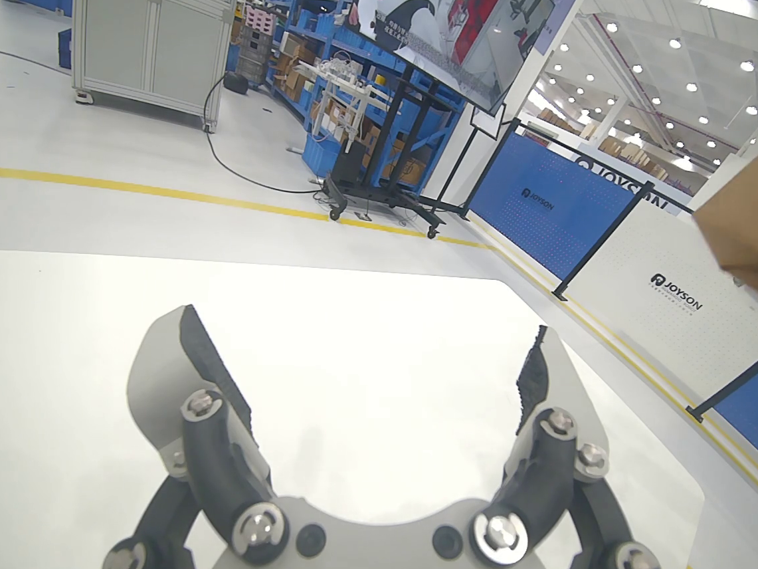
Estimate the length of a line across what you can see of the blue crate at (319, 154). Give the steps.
True size ≈ 34.1 cm
Edge pixels: (316, 174), (324, 138)
Size in pixels = √((324 - 316)² + (174 - 138)²) = 37 px
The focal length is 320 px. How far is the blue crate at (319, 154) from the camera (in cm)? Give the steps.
Depth = focal length × true size / size in pixels = 320 × 34.1 / 37 = 294.9 cm
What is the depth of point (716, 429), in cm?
226.6
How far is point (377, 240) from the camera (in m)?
2.295
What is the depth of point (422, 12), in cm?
162.3
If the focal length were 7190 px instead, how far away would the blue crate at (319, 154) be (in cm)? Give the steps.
Depth = focal length × true size / size in pixels = 7190 × 34.1 / 37 = 6626.5 cm
